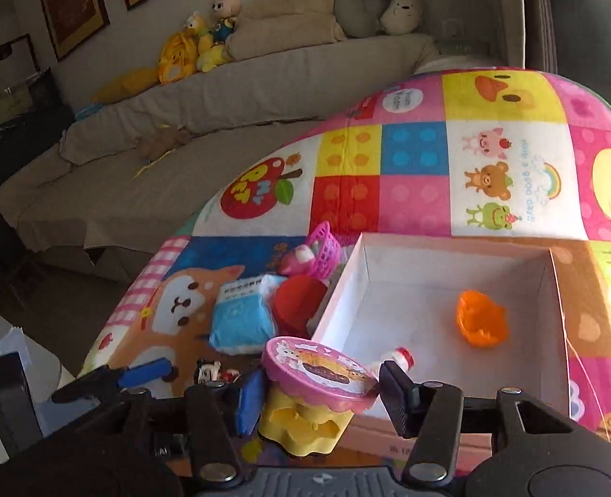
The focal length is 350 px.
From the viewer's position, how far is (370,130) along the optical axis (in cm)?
53.8

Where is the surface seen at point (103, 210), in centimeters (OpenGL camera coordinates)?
(-73.1, 15.4, -114.1)

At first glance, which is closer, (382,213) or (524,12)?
(382,213)

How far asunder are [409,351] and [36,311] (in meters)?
1.960

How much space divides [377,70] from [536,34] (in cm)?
58.8

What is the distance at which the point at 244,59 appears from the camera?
1.252m

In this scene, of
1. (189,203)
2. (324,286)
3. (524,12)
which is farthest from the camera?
(189,203)

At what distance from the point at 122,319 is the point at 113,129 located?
1.684 m

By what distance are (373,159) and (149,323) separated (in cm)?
39.1

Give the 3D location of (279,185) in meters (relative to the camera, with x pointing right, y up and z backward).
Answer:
(-0.040, 0.098, -0.552)

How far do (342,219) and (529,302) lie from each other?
277 millimetres

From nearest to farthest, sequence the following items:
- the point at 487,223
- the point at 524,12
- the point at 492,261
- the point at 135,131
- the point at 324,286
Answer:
the point at 492,261
the point at 324,286
the point at 487,223
the point at 524,12
the point at 135,131

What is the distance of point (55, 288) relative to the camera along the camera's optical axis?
5.268ft

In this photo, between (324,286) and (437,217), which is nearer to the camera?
(324,286)

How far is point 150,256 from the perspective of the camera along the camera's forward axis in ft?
3.754

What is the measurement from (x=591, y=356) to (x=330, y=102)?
114.2 cm

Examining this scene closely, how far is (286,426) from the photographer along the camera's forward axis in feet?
0.358

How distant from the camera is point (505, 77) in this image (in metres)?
0.508

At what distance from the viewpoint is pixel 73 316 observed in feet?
4.462

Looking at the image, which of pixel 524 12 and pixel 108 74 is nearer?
pixel 524 12

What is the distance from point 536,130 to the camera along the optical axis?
1.423 feet

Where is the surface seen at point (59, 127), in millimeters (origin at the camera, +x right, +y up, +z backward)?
(-1714, 885, -1945)

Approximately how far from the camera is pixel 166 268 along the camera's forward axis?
1.709ft
